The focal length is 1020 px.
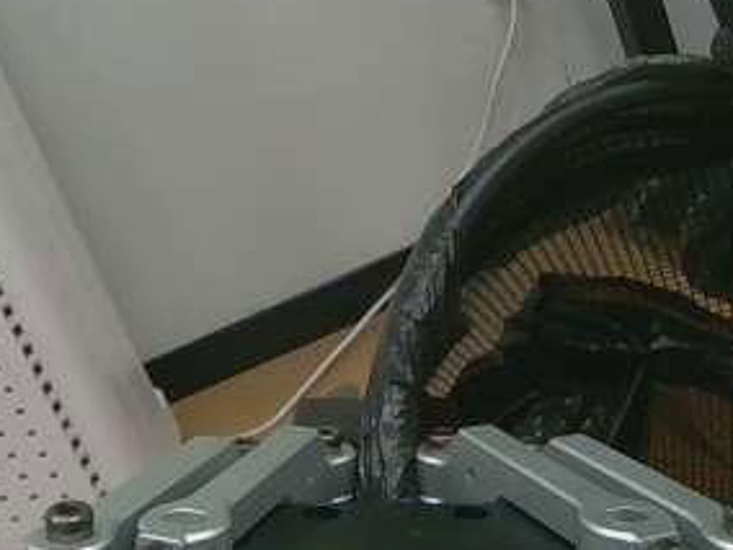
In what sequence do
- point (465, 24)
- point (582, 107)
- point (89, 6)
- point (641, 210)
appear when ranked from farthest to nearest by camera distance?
1. point (465, 24)
2. point (89, 6)
3. point (641, 210)
4. point (582, 107)

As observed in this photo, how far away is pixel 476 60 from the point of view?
1.17 meters

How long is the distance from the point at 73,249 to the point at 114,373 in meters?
0.14

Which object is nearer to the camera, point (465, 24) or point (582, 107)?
point (582, 107)

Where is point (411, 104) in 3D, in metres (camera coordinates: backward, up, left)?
(-1.166, 0.196, -0.051)

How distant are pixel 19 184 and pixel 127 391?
7.19 inches

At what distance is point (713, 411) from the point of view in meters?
0.29

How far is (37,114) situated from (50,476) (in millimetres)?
549

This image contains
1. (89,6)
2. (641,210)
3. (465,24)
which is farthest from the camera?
(465,24)

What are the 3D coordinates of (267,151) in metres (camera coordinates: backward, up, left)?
(-1.149, 0.141, 0.114)

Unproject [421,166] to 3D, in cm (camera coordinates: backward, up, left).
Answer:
(-119.0, 12.7, -6.4)

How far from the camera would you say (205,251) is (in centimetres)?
117.0

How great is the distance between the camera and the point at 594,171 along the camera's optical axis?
25.3cm

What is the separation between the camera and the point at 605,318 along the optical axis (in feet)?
0.91

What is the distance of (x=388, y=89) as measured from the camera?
1.16 metres

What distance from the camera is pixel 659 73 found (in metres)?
0.25

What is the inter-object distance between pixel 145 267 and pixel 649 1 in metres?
0.62

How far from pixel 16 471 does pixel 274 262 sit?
1.880 feet

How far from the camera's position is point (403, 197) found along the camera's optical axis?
1.20 metres

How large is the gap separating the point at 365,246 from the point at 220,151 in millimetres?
206

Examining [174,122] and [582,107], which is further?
[174,122]

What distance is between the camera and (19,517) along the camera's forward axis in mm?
654

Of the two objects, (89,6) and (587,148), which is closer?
(587,148)
